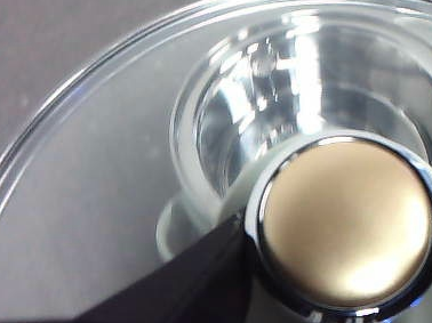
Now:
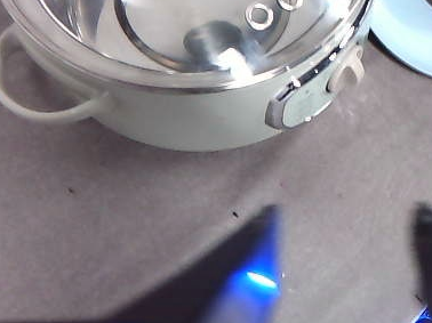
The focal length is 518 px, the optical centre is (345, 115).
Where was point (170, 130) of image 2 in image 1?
hidden
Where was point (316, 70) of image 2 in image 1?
hidden
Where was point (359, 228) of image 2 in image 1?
out of view
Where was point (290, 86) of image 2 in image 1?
hidden
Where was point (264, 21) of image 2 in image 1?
hidden
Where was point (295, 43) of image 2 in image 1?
hidden
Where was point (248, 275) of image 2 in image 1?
on the gripper
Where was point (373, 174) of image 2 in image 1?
out of view
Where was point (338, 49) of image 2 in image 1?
out of view
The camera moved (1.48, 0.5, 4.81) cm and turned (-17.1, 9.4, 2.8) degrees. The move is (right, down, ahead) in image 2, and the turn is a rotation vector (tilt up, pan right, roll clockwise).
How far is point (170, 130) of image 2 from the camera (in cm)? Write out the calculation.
Match in image 1: hidden, so can't triangulate
Depth by eye ≈ 34.7 cm
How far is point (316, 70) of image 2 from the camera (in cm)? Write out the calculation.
Match in image 1: hidden, so can't triangulate
Depth by eye ≈ 33.4 cm
